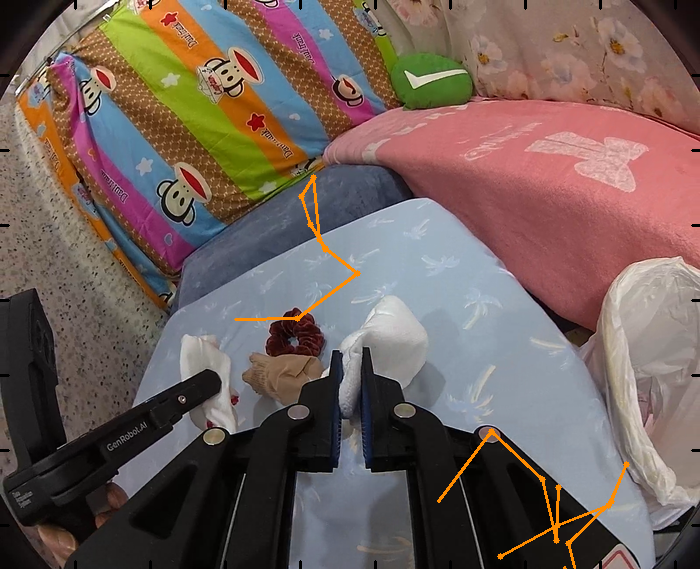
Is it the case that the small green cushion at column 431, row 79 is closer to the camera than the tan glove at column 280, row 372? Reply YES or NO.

NO

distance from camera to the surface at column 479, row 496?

From the look of it, the surface at column 479, row 496 is 52 mm from the camera.

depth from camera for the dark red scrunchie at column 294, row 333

From where the picture was taken, the dark red scrunchie at column 294, row 333 is about 297 mm away.

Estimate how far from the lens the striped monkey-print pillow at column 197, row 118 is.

Seen from the camera, the striped monkey-print pillow at column 197, row 118 lies at a depth of 647 mm.

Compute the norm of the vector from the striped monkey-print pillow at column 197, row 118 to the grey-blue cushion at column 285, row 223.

Measured in 3D, the distance from the striped monkey-print pillow at column 197, row 118 to the grey-blue cushion at column 285, row 223 is 516 mm.

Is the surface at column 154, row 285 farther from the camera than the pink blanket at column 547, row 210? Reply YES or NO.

YES

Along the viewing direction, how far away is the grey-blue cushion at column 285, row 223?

Looking through the camera, the grey-blue cushion at column 285, row 223 is about 682 mm away.

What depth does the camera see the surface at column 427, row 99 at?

From the viewpoint of this photo, the surface at column 427, row 99 is 886 mm away.

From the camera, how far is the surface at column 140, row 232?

The picture puts the surface at column 140, row 232 at a depth of 711 mm.

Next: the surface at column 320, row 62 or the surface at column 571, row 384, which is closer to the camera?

Checking the surface at column 320, row 62 against the surface at column 571, row 384, the one with less depth is the surface at column 571, row 384.

